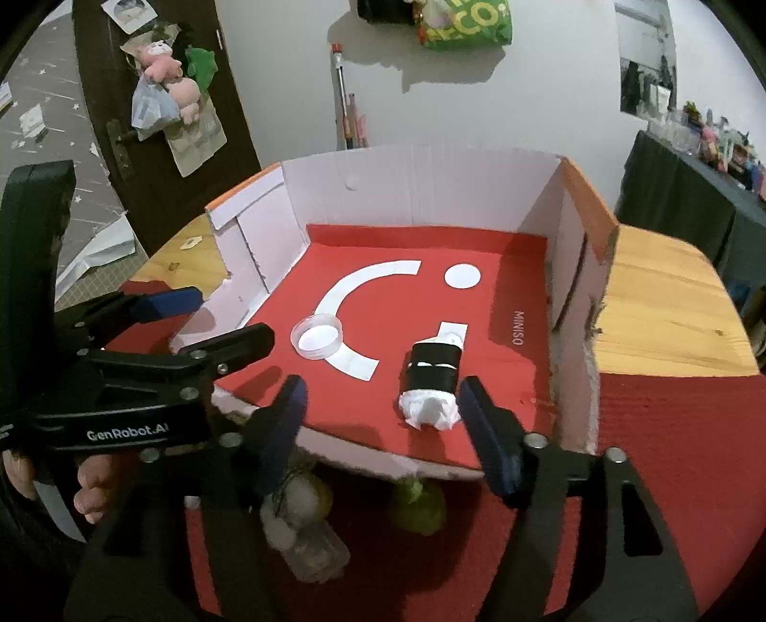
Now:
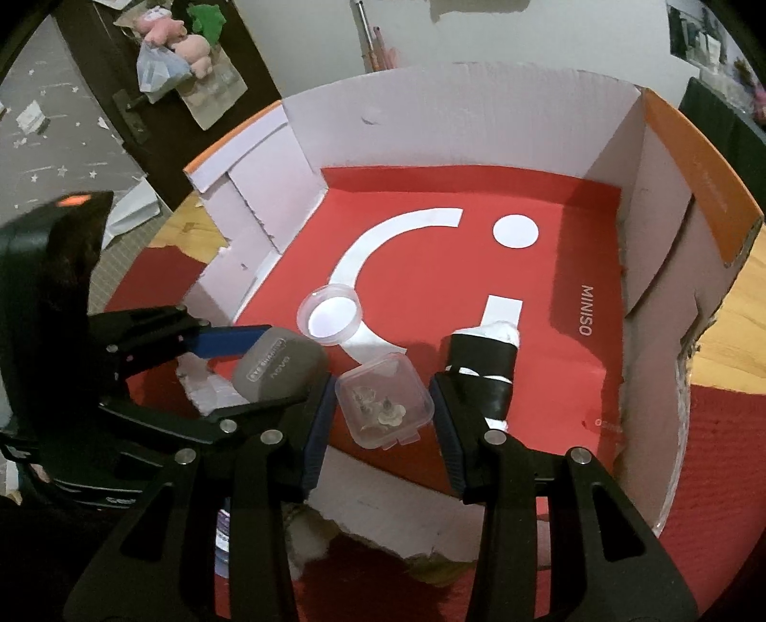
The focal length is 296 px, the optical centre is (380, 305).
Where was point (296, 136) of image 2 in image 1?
[289, 195]
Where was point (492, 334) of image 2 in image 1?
[442, 340]
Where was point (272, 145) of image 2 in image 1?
[271, 199]
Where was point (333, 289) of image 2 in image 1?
[318, 318]
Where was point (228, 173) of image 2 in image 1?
[237, 218]
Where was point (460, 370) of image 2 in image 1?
[418, 364]
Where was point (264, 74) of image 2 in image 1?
[243, 130]
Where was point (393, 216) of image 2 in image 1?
[366, 266]
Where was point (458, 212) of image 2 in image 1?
[417, 263]
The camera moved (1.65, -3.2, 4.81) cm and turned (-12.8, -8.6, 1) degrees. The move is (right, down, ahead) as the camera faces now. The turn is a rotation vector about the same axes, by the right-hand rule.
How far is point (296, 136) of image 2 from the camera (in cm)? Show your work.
In image 1: (289, 195)
Lens distortion: too large to triangulate
Depth by eye ≈ 23.0 cm
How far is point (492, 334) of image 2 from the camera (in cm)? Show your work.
In image 1: (442, 340)
Lens distortion: small
With the camera's turn undone = (442, 340) rotated by (12.8, 8.6, -1) degrees = (490, 272)
Disparity in y = 272 - 334 = -62 px
Pixels from centre = 272 - 305 = -33 px
Depth = (focal length × move down - pixels from centre × move ahead) / disparity = (296 × (-3.2) - (-33) × 4.81) / (-62) = (-947.2 - (-158.73)) / (-62) = -788.47 / (-62) = 12.7 cm
